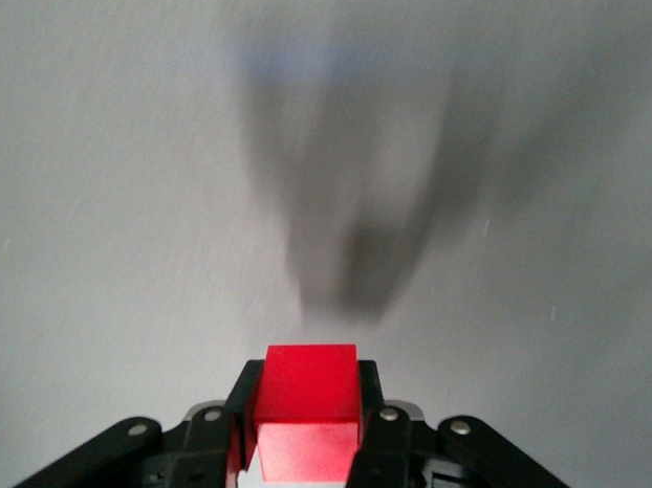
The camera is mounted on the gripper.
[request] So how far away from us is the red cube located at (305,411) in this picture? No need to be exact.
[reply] Roughly 13 cm.
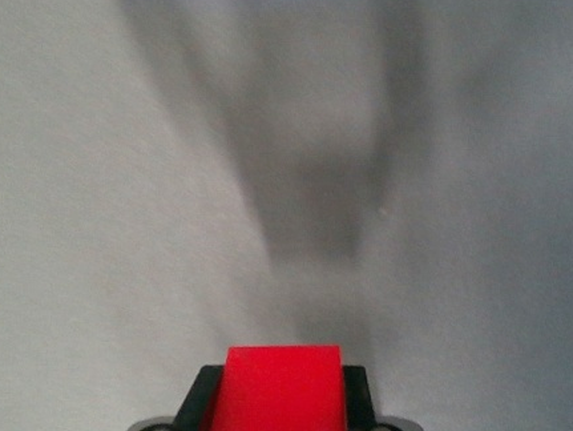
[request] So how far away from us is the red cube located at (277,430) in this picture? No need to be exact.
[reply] Roughly 13 cm.
